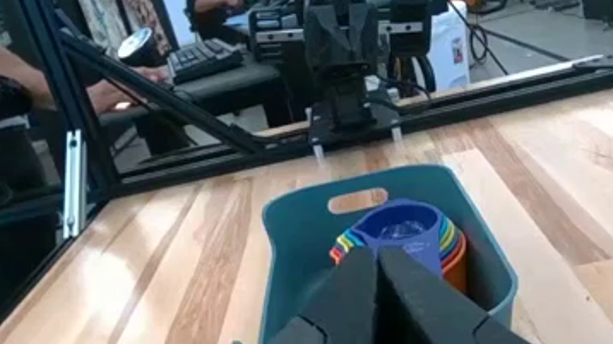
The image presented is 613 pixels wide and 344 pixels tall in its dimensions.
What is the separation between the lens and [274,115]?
113.6cm

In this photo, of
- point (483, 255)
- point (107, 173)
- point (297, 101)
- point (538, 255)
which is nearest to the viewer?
point (483, 255)

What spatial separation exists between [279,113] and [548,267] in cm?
79.3

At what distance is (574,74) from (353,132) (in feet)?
1.05

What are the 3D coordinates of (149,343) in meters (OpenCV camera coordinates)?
(-0.125, 0.137, 0.444)

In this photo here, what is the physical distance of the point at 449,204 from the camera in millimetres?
391

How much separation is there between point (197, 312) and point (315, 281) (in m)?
0.10

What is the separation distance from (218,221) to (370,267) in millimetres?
559

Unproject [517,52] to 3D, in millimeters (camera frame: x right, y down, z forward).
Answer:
(1637, -926, 4252)

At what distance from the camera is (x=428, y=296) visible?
8.0 cm

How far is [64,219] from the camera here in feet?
2.37

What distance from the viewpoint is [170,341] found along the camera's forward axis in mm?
440

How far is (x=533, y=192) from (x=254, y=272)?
270mm

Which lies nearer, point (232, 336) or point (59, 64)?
point (232, 336)

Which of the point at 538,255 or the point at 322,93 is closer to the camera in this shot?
the point at 538,255

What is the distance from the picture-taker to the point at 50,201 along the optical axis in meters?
0.79

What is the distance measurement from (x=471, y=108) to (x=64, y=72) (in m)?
0.55

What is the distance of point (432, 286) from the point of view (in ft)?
0.28

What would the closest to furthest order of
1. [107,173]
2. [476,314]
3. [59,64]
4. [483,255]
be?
[476,314] < [483,255] < [59,64] < [107,173]

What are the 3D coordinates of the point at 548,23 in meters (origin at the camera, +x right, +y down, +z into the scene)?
(2.154, -1.323, 4.872)

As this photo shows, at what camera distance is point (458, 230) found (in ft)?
1.15

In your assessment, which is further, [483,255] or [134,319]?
[134,319]

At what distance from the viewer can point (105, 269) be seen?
592 mm
